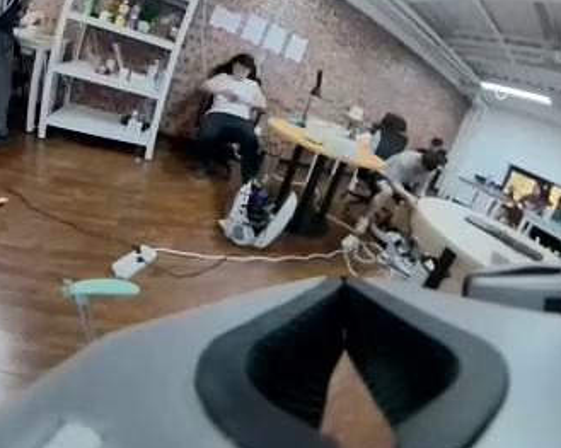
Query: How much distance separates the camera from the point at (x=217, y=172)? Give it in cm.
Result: Close to 217.2cm.
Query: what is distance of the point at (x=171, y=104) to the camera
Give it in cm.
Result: Around 225.0cm.
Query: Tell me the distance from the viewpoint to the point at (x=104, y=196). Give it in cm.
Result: About 140.8cm.
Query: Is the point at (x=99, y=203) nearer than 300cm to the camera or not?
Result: Yes.
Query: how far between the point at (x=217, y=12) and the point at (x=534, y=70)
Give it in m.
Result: Somewhere around 3.911m.
